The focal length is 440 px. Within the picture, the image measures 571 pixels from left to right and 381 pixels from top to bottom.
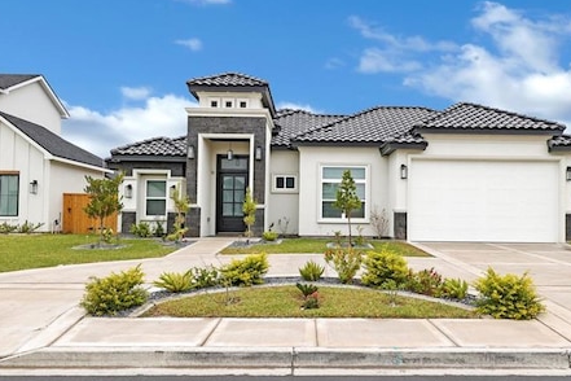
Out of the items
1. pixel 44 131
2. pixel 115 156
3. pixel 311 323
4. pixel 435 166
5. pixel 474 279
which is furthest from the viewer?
pixel 44 131

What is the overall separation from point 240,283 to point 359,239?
23.3 feet

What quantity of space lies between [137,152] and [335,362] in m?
16.8

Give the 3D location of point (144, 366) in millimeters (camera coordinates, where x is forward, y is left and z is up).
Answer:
(4799, 1496, -1875)

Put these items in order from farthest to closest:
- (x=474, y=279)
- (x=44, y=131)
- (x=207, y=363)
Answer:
(x=44, y=131), (x=474, y=279), (x=207, y=363)

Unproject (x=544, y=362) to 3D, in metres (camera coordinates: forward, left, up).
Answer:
(4.56, -2.82, -1.87)

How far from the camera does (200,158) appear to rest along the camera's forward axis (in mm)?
17048

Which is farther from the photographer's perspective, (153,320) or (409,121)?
(409,121)

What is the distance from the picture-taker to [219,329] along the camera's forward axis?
559 centimetres

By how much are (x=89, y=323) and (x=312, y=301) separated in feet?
9.92

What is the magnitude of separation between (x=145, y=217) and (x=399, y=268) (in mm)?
14637

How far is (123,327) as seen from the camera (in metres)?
5.80

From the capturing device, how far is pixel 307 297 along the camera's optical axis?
6.80 meters

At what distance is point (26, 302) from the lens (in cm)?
726

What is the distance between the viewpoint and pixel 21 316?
21.1ft

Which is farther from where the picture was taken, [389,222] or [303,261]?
[389,222]

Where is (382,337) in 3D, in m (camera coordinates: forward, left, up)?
(5.18, -1.17, -1.76)

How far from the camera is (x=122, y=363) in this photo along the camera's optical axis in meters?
4.85

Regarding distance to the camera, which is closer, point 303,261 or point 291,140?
point 303,261

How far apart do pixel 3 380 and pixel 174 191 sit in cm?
1166

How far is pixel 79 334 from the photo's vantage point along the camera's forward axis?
5528mm

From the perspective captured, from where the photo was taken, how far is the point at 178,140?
2102cm

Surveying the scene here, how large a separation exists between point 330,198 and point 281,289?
9927mm
